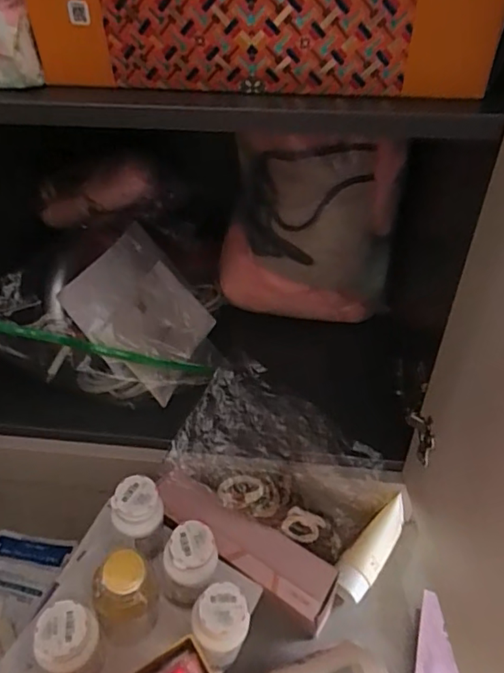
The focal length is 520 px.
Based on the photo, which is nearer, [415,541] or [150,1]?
[150,1]

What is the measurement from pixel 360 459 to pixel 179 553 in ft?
0.865

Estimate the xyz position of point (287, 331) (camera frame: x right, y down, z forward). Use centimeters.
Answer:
(5.8, -0.9, 85.8)

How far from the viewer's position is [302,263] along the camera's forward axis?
718 mm

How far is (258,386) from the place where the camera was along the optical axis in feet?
2.066

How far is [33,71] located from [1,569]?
1.823ft

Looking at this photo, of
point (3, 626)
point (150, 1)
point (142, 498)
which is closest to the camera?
point (150, 1)

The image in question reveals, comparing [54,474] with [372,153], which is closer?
[372,153]

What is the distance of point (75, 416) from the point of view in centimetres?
70.1

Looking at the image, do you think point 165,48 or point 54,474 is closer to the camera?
point 165,48

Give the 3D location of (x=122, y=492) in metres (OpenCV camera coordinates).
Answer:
(-0.122, 0.147, 0.494)

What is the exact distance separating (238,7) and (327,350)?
1.946ft

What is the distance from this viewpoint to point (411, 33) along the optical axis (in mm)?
343

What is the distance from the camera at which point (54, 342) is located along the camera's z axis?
0.611m

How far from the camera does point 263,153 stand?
66.1 cm

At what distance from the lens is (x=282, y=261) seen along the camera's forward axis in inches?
28.59

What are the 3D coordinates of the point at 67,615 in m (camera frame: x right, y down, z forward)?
(-0.147, 0.222, 0.421)

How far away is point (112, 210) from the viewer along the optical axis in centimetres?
74.8

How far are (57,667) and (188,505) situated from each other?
0.201m

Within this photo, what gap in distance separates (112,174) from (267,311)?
0.979 ft

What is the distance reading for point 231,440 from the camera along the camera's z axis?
60.9 cm

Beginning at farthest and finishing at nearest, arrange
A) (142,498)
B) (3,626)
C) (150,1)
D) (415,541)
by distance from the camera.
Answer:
(415,541), (3,626), (142,498), (150,1)

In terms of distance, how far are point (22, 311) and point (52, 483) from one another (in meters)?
0.274
